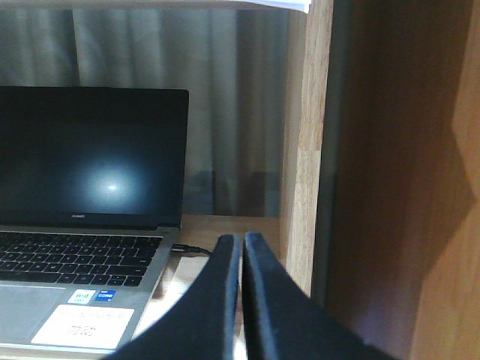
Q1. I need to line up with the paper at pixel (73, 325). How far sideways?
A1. About 159 mm left.

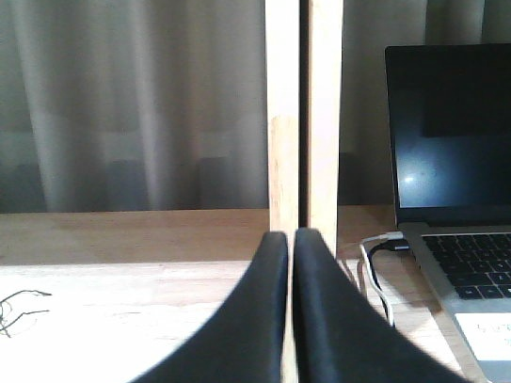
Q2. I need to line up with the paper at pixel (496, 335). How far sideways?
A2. About 164 mm right.

